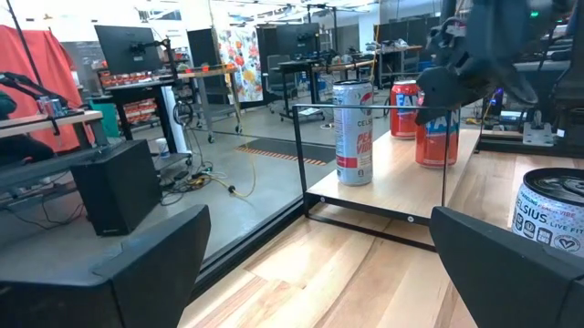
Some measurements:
Is the red can at (431, 132) left or right of the robot hand? Right.
